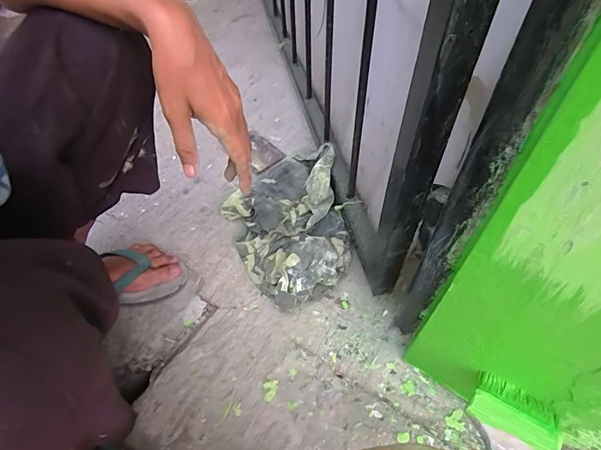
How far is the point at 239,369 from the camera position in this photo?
504mm

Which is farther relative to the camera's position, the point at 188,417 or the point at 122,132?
the point at 188,417

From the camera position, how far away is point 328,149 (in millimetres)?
624

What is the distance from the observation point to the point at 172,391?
0.488 meters

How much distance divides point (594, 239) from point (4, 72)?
476mm

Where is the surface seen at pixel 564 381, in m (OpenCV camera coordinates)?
(0.238, 0.141, 0.334)

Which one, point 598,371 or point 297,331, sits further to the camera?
point 297,331

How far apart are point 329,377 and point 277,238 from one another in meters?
0.232

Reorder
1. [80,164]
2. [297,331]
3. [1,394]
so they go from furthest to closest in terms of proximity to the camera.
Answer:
1. [297,331]
2. [80,164]
3. [1,394]

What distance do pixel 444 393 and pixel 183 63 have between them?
48.3cm

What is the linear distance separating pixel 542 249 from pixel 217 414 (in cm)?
42.0

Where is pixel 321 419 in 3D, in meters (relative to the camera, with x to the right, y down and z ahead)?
(0.026, 0.250, 0.464)

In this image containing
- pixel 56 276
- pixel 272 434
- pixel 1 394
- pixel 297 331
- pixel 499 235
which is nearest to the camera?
pixel 1 394

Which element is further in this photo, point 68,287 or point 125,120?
point 125,120

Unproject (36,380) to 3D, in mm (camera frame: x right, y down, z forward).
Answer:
(-114, 67, 152)

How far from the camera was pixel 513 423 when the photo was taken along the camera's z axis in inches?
13.27

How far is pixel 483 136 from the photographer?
26.0cm

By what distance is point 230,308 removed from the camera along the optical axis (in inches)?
22.15

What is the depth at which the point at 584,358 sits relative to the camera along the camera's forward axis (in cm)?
30.0

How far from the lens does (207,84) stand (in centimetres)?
30.5

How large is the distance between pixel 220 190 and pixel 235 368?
35.5 centimetres

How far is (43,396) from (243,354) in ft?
1.248

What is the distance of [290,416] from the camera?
46.8cm
